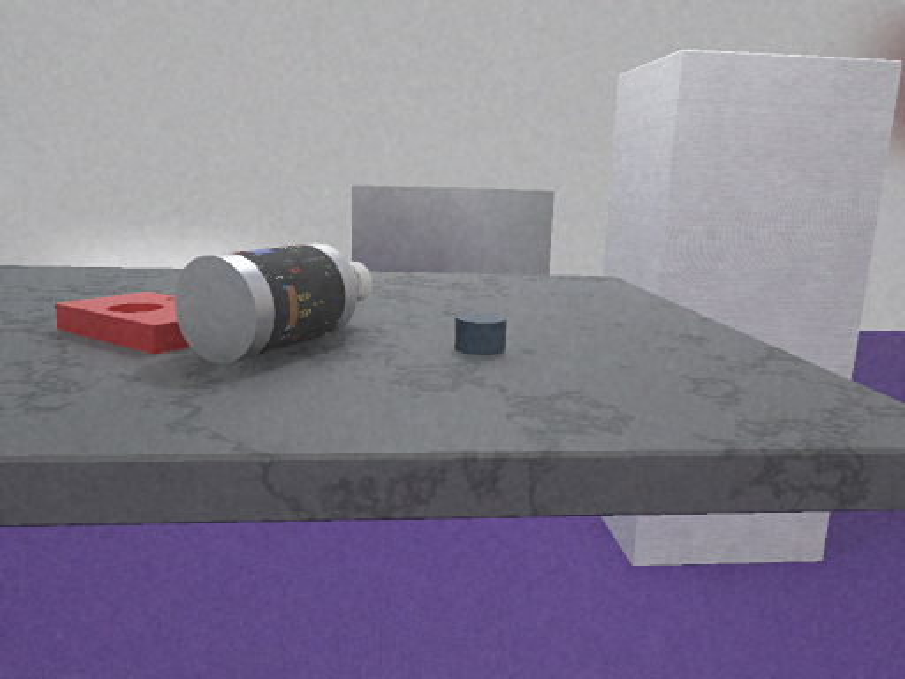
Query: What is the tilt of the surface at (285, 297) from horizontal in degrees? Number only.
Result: 77
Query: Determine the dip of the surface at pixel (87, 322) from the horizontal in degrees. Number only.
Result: 90
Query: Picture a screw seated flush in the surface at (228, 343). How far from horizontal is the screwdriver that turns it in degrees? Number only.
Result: 0
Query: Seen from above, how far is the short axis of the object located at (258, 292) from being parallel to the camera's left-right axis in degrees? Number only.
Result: 26
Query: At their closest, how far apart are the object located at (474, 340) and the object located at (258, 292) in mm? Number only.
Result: 69
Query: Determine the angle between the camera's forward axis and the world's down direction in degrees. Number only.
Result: 77
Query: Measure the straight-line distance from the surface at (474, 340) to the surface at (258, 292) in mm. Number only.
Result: 136
